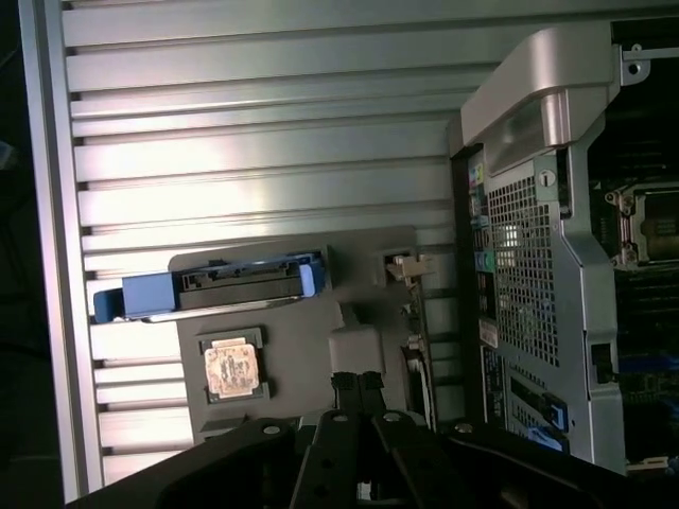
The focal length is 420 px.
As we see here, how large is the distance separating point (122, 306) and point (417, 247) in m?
0.24

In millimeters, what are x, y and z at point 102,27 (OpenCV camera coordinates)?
(-209, -206, 365)

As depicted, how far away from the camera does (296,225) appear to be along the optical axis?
370 millimetres

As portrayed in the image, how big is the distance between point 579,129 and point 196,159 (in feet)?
0.97

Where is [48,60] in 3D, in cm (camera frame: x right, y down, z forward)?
(-25.9, -17.8, 36.9)

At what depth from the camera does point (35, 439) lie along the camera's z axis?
118.3cm

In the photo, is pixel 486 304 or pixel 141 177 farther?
pixel 141 177

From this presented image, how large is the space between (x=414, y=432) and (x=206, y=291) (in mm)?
148

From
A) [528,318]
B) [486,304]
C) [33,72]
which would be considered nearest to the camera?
[528,318]

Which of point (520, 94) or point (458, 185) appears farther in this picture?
point (458, 185)

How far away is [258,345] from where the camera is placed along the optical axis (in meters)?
0.35

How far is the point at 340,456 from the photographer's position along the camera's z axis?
0.09m

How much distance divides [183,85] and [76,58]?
9.7 centimetres

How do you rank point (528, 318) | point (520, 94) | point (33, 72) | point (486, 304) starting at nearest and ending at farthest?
point (520, 94) < point (528, 318) < point (486, 304) < point (33, 72)

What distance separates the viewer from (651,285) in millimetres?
354

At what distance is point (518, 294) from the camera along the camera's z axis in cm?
27.9

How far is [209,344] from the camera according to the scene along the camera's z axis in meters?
0.35

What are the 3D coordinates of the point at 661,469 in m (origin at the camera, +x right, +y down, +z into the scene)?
(0.275, 0.178, 0.352)

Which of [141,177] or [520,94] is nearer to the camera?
[520,94]

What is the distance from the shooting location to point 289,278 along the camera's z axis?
0.711 ft

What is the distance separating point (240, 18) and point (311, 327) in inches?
10.98

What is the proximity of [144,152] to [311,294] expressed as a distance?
252 mm

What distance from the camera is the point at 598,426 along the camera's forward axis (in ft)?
0.68
